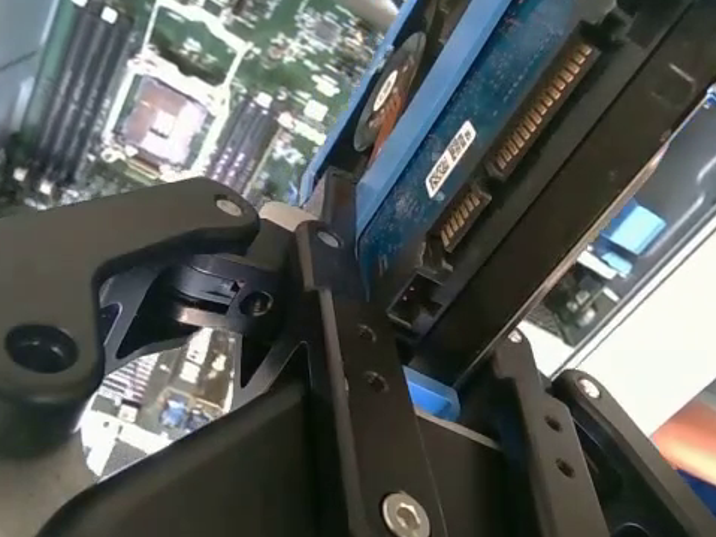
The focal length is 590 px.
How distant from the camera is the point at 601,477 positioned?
102 millimetres

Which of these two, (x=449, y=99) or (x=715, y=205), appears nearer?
(x=449, y=99)

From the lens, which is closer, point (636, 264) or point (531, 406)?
point (531, 406)

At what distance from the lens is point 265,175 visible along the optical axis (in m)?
0.476

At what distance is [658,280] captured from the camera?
1.170 ft

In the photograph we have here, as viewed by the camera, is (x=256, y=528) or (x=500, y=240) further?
(x=500, y=240)

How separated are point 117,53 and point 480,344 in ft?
1.338

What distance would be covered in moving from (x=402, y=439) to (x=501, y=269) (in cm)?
3.9

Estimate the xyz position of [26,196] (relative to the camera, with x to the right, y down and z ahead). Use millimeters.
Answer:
(-270, -59, 483)

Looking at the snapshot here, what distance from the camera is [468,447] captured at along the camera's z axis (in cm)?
9.0

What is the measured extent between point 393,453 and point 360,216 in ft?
0.224

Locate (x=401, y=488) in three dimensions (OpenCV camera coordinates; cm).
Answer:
(0.5, 2.5, 6.7)

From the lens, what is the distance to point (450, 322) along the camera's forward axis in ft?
0.355

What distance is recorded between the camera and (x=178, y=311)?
0.099 metres

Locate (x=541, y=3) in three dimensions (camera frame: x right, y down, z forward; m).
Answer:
(0.031, -0.045, 0.099)

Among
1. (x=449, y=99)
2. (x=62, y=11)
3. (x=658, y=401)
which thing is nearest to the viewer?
(x=449, y=99)

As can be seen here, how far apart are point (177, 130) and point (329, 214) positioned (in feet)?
1.205

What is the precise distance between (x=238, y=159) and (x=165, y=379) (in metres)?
0.181

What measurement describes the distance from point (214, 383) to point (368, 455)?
432 mm

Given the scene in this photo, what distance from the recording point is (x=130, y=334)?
0.094 meters

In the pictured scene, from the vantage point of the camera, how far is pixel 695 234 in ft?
1.125

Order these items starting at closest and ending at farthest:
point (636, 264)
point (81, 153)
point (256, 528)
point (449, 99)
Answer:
point (256, 528), point (449, 99), point (636, 264), point (81, 153)

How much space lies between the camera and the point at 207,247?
3.72 inches
